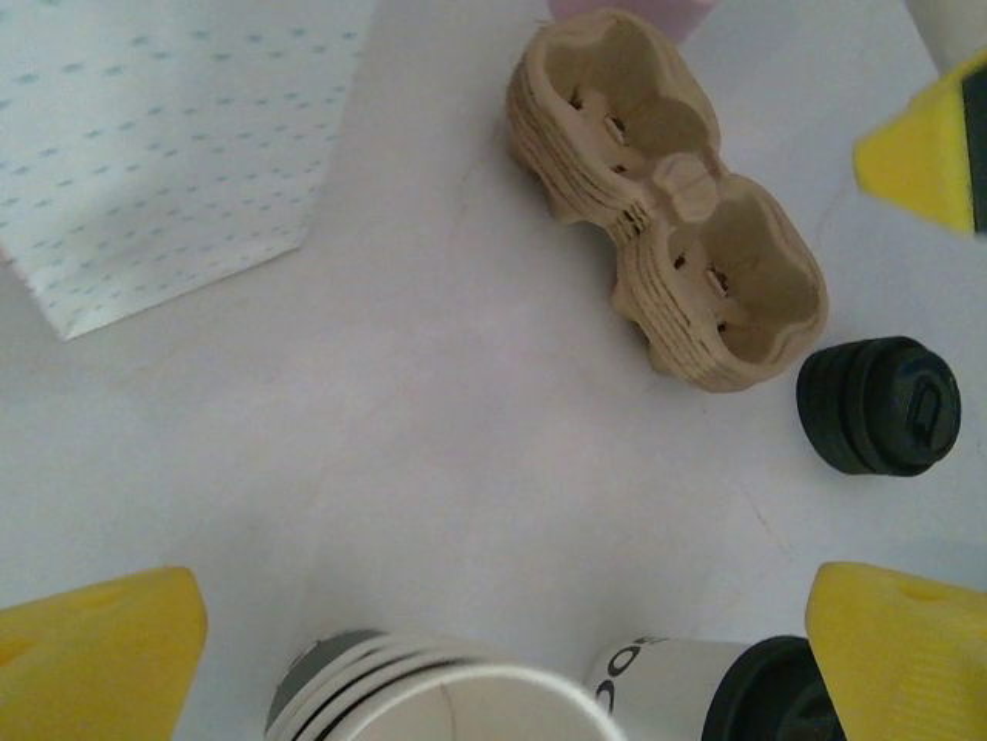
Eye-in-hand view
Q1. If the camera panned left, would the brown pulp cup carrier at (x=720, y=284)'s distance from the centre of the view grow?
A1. Yes

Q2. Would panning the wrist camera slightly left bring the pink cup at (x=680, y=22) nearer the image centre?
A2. No

